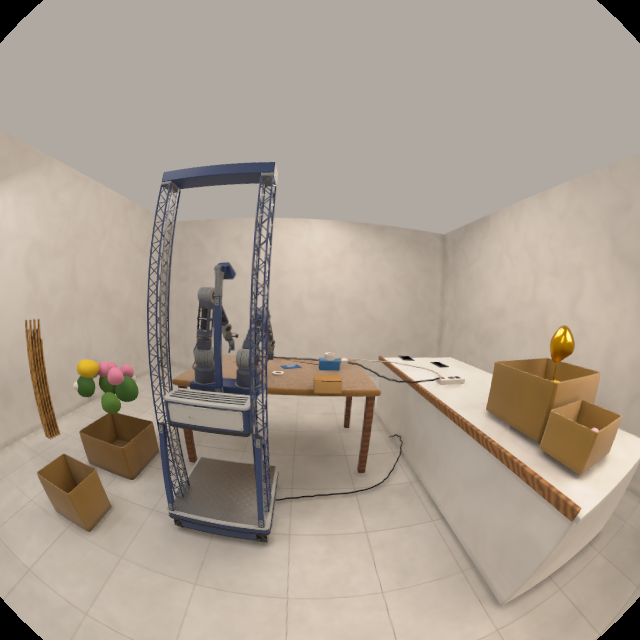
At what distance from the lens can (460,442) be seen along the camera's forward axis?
1.220 m

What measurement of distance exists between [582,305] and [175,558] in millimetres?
3684

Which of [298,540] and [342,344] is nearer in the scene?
[298,540]

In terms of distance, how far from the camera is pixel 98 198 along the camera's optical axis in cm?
211.3

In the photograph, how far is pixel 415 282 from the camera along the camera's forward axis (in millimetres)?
4483

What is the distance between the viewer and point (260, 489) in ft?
3.348

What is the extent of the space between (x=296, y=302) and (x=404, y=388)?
2668 mm

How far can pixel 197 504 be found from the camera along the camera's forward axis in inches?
41.88

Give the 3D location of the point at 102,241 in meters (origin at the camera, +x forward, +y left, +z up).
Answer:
(2.382, 2.863, 1.033)

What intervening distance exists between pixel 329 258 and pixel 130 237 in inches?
131.98

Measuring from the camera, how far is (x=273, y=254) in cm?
430.5

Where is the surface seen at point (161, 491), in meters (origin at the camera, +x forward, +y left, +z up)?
(1.252, 1.106, -1.196)

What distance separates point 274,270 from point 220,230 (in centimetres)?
128.6

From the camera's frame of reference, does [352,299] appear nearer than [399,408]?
No

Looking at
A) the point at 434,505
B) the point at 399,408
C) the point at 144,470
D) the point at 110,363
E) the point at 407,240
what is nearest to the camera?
the point at 434,505

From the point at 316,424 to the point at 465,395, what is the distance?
1602 mm

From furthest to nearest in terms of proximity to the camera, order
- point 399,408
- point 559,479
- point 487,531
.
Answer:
point 399,408
point 487,531
point 559,479

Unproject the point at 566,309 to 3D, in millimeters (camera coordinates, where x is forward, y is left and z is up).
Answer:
(1759, -2550, 109)

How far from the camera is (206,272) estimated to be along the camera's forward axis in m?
4.258

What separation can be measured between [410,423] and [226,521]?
1.611m

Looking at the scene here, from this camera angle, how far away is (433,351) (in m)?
4.607

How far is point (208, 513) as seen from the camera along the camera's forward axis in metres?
1.015
